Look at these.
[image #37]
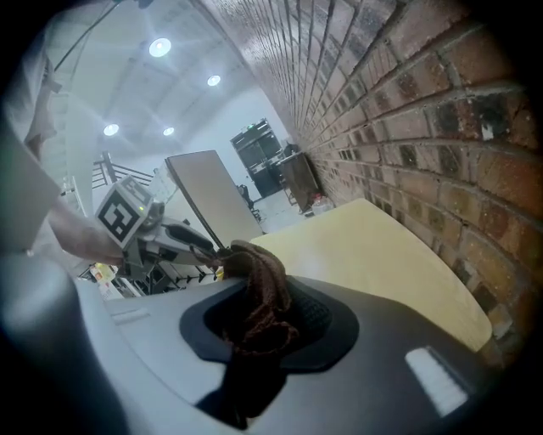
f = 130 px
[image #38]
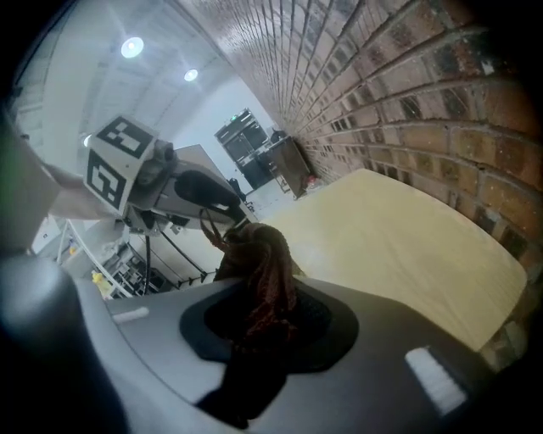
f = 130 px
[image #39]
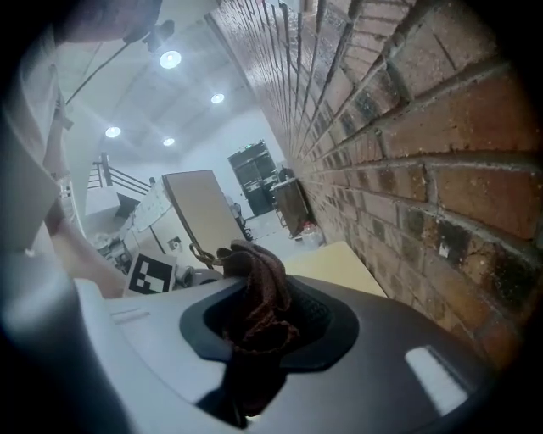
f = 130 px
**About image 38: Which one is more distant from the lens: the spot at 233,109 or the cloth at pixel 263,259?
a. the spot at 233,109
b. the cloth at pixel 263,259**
a. the spot at 233,109

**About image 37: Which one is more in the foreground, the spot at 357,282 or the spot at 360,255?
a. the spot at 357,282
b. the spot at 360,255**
a. the spot at 357,282

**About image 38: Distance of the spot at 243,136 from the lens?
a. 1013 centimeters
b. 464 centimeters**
b. 464 centimeters

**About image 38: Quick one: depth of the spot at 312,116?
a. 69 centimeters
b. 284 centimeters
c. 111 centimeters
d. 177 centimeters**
a. 69 centimeters

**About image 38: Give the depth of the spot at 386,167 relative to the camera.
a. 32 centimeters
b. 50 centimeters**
a. 32 centimeters

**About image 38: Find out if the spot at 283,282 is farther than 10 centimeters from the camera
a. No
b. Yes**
a. No

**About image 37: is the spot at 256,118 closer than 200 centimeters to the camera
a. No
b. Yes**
a. No

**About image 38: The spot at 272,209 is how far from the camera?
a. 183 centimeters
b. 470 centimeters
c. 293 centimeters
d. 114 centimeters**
c. 293 centimeters

